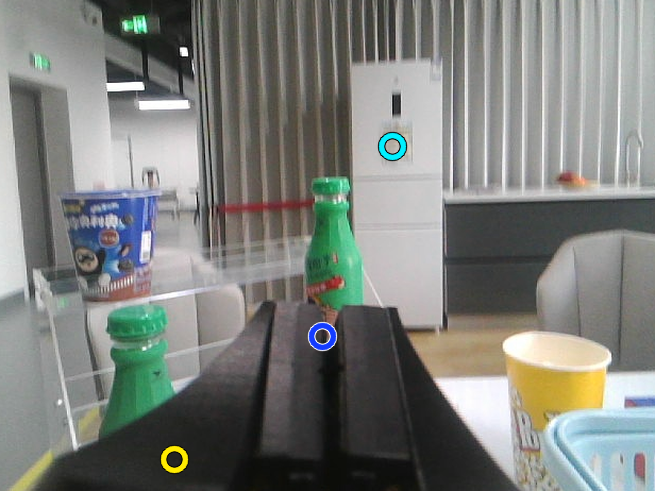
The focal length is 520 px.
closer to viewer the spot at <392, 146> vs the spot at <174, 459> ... the spot at <174, 459>
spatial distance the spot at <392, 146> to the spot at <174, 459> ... 341 cm
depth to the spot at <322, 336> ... 10 cm
